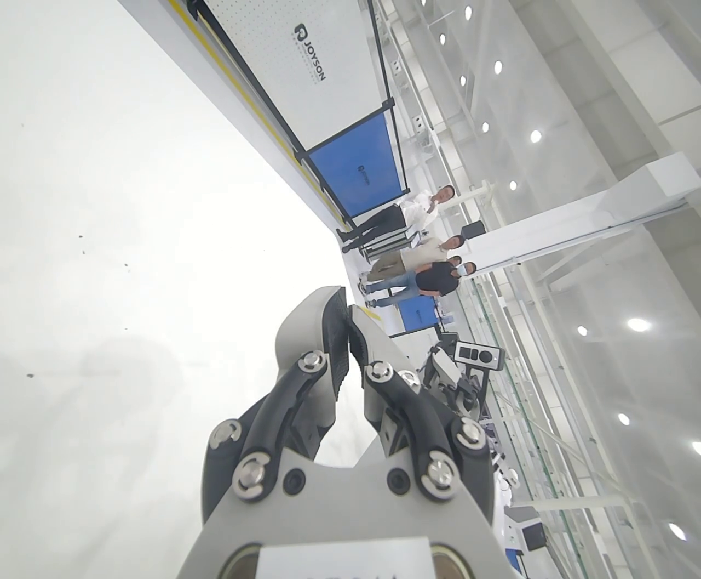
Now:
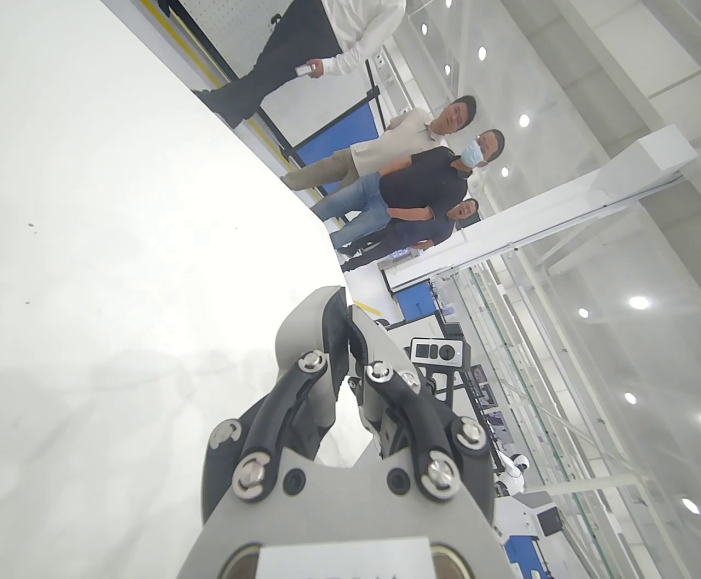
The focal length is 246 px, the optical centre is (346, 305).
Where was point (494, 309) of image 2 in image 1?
[493, 321]
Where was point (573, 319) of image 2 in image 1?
[572, 336]
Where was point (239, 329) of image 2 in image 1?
[259, 340]
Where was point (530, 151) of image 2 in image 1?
[540, 168]
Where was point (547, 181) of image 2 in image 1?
[555, 198]
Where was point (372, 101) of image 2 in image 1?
[387, 110]
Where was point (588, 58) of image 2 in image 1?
[602, 80]
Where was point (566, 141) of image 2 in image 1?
[575, 160]
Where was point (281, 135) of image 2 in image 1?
[295, 138]
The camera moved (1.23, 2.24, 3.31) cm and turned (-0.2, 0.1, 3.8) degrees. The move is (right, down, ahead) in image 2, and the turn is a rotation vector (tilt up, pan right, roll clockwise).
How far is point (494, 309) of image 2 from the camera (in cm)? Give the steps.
Same point in image 1: (493, 321)
Lens distortion: small
Corrected for the turn = (493, 321) rotated by (0.2, -0.1, -3.8) degrees = (493, 310)
Shift in x = 493 − 494 = -1 px, too small to triangulate
Depth ≈ 473.9 cm
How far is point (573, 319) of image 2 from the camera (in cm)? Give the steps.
Same point in image 1: (572, 336)
Lens distortion: small
Corrected for the turn = (572, 336) rotated by (0.2, -0.1, -3.8) degrees = (573, 320)
Shift in y = 320 − 319 = 1 px, too small to triangulate
Depth ≈ 384.0 cm
